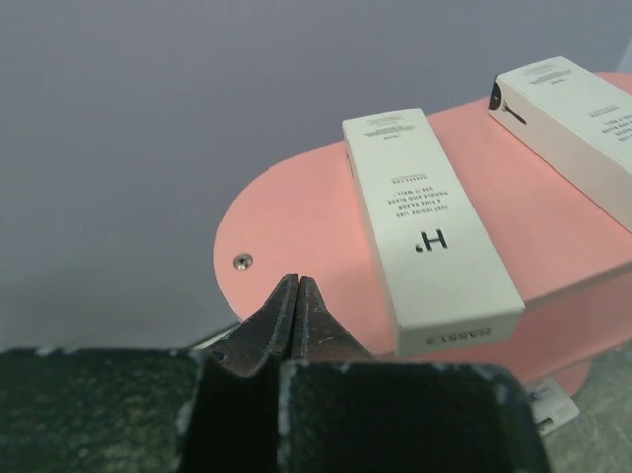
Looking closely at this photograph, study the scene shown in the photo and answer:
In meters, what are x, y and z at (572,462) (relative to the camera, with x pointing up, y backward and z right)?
(-0.265, -0.460, 0.301)

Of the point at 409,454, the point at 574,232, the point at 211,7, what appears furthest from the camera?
the point at 211,7

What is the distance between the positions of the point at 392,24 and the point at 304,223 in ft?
0.85

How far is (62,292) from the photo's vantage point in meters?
0.44

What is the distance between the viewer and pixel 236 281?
0.24m

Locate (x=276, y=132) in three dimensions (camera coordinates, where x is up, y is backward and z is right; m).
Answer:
(0.111, -0.426, -0.042)

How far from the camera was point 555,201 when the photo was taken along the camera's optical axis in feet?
0.83

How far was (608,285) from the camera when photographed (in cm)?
39.0

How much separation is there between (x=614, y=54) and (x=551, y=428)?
21.20 inches

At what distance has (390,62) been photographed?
1.410 ft

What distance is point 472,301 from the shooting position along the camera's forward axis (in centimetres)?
17.9

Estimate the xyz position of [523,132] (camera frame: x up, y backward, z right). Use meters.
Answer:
(0.076, -0.287, 0.151)

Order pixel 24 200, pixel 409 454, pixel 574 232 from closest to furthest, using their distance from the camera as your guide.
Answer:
pixel 409 454
pixel 574 232
pixel 24 200

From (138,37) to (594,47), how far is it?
59.7cm

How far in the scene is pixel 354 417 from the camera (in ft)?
0.10

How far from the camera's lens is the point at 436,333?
182mm

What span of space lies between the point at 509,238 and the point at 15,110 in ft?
1.22

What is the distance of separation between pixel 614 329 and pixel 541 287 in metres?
0.22

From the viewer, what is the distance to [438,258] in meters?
0.20

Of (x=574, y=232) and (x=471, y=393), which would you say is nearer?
(x=471, y=393)

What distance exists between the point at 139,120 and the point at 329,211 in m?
0.20

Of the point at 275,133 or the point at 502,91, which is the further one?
the point at 275,133
